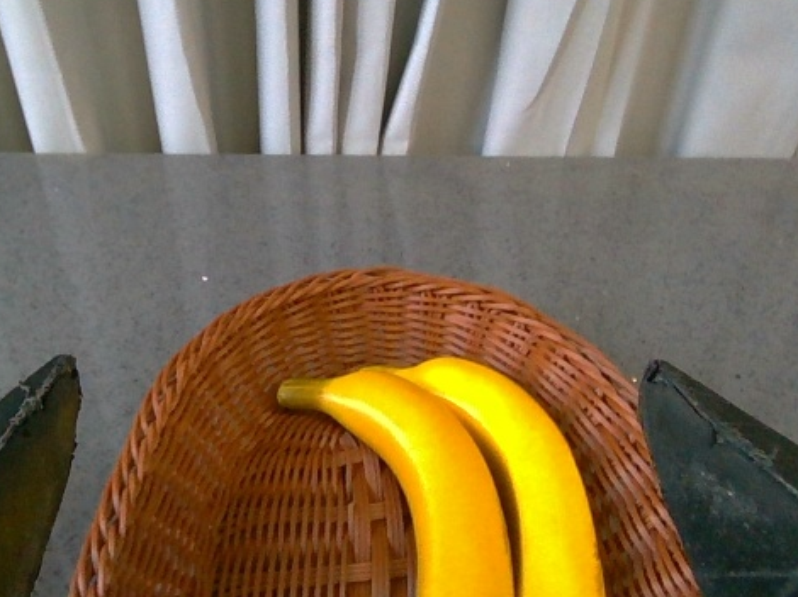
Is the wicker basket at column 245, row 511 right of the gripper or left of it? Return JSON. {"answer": "left"}
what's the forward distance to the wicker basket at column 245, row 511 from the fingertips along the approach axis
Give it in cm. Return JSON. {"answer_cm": 13.6}
